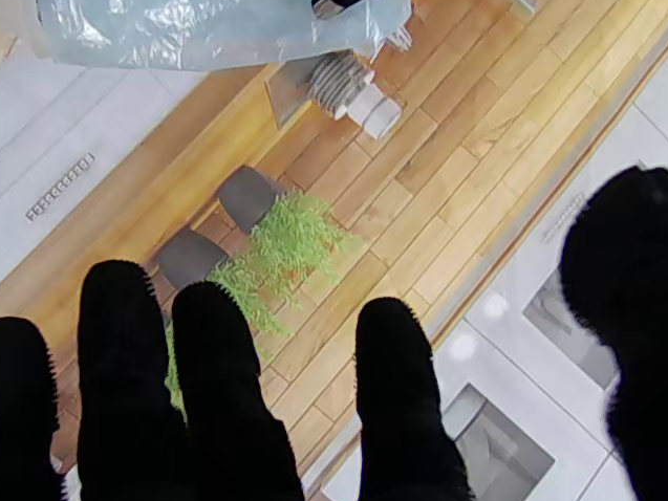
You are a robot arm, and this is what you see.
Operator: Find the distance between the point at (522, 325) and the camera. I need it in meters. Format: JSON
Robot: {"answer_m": 0.587}
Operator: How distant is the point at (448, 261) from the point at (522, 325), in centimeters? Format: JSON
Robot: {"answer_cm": 9.8}
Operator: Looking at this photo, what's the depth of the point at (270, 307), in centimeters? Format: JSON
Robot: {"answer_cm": 53.1}
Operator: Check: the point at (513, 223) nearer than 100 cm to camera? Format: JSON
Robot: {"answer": true}
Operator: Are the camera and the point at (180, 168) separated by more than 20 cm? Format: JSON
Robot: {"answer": true}
